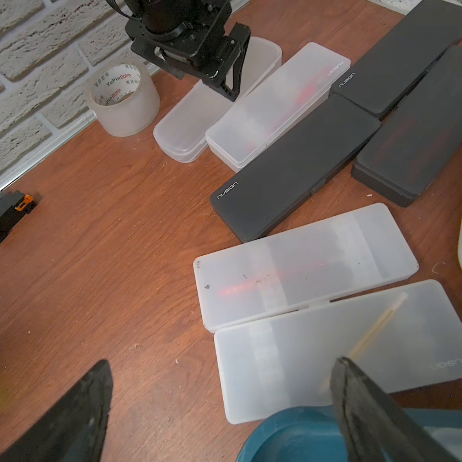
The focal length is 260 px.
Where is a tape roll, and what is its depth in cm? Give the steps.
Position in the image: (127, 116)
Edges: (103, 68), (145, 127)
Apparent size = sqrt((145 - 103)^2 + (127 - 68)^2) = 72 px
Physical size: about 10.7 cm
Distance from the camera = focal length * physical size / apparent size = 260 * 10.7 / 72 = 38.6 cm
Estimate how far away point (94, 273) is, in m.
0.309
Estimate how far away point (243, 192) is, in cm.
28.5
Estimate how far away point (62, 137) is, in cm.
44.9
